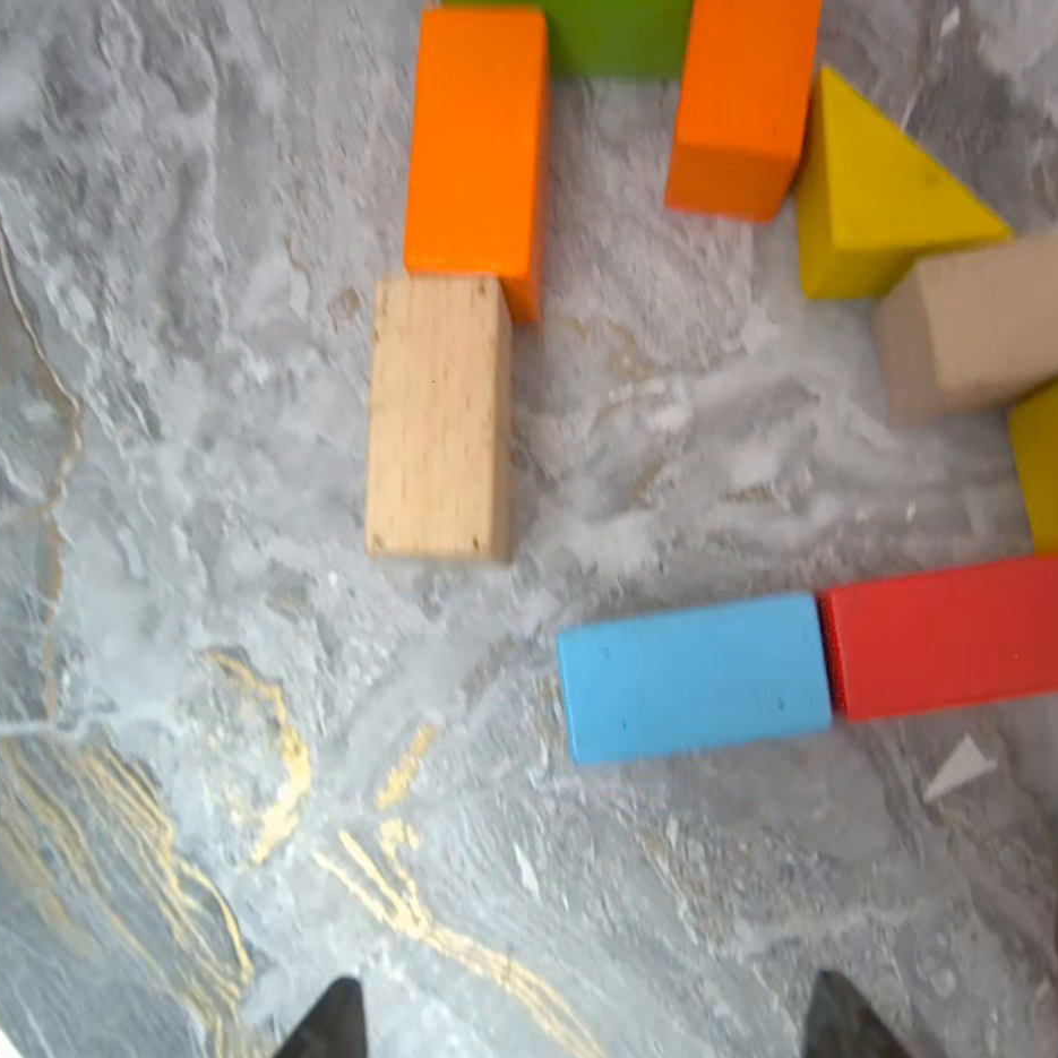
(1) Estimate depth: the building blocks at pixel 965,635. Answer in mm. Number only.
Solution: 165
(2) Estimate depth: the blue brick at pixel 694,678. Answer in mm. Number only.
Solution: 165
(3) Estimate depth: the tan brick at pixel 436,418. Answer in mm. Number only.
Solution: 170
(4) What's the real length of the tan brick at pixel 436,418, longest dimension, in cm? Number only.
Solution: 6.0
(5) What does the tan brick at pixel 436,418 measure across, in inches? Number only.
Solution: 1.3
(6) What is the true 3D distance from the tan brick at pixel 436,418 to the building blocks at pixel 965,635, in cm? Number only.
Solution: 12.5
